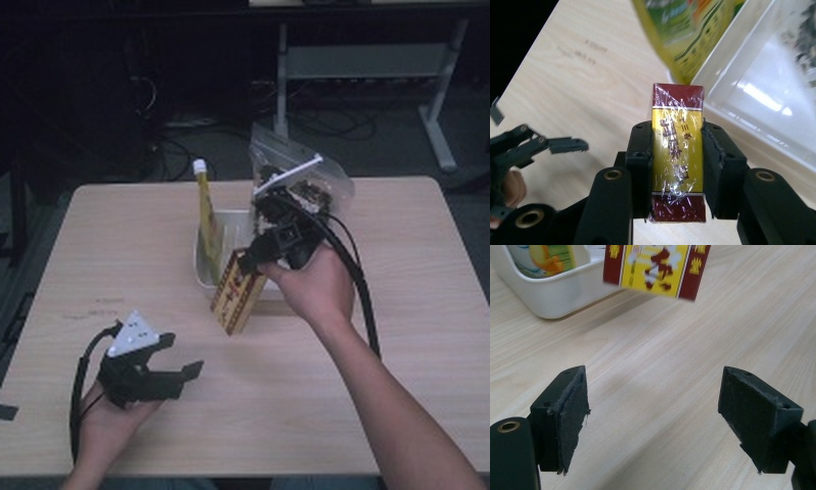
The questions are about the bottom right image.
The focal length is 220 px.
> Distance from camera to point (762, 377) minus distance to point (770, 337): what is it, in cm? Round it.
-3 centimeters.
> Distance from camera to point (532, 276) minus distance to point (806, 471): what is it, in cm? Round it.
12 centimeters.
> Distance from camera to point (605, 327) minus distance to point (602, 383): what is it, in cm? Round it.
4 centimeters.
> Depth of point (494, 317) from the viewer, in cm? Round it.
20 centimeters.
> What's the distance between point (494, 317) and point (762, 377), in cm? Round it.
26 centimeters.
